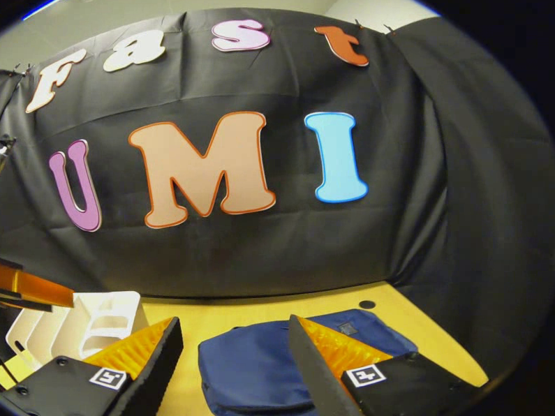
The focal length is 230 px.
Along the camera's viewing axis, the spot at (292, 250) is 64.8 cm out.
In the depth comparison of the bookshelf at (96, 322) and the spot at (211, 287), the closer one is the bookshelf at (96, 322).
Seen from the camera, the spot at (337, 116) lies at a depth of 61.2 cm.
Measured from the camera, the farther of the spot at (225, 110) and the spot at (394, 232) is the spot at (394, 232).
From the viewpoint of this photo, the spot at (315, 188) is 63.5 cm away.
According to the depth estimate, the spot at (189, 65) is 49.5 cm from the camera.
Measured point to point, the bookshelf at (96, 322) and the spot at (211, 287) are 38.2 cm apart.
